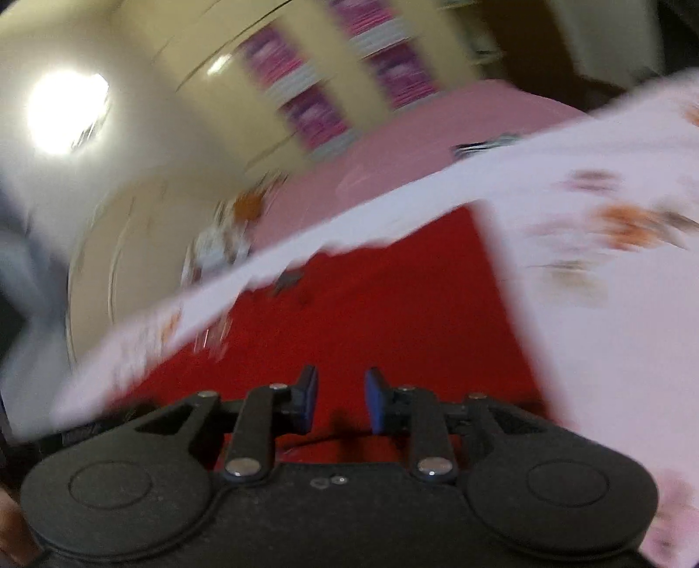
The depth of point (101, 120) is 133.3 cm.
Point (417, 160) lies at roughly 105.6 cm from the camera.
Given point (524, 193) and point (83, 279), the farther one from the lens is point (83, 279).
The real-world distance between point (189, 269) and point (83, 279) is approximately 54.3 cm.
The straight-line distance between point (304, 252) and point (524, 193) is 26.4 cm.
